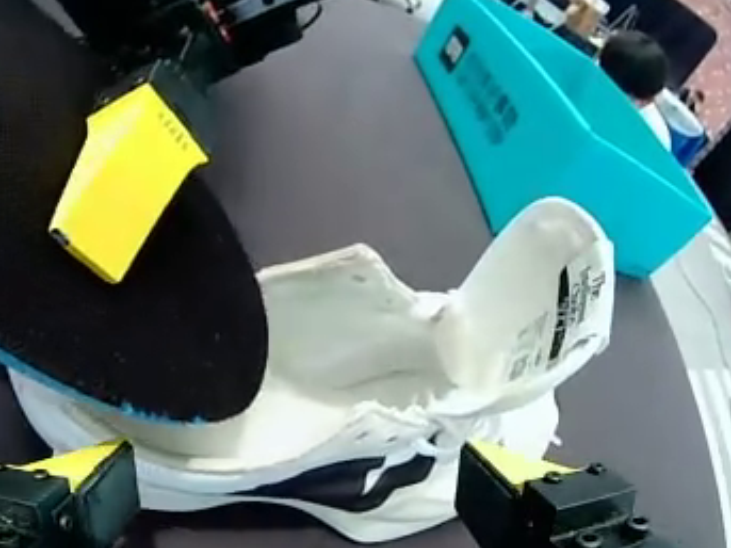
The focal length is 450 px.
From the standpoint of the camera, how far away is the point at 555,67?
0.655 meters

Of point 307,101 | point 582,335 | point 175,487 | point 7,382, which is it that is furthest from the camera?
point 307,101

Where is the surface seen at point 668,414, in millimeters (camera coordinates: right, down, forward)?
(349, 152, 407)

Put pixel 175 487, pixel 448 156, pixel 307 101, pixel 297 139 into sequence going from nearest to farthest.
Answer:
1. pixel 175 487
2. pixel 297 139
3. pixel 307 101
4. pixel 448 156

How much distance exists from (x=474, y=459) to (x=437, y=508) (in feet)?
0.393

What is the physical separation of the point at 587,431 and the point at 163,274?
1.167 ft

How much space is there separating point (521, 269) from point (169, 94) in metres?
0.127

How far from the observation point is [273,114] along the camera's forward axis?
38.9cm

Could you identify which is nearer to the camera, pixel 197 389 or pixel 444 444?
pixel 197 389

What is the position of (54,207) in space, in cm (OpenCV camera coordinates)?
(-6.2, -1.4, 7.4)

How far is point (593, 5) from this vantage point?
401.2 cm

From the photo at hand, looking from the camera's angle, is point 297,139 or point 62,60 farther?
point 297,139

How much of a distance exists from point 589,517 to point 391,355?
4.97 inches

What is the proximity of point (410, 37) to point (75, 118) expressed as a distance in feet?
2.330

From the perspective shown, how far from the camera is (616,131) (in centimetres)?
59.5

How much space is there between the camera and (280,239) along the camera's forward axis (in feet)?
0.996

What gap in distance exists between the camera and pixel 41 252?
6.9 cm

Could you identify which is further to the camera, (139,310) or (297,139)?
(297,139)

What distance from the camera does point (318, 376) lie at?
0.192 m

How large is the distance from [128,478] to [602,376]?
409 millimetres

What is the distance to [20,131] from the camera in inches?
2.61

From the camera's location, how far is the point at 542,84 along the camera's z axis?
37.2 centimetres

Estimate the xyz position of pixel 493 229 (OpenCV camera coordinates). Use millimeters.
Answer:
(125, -43, 423)
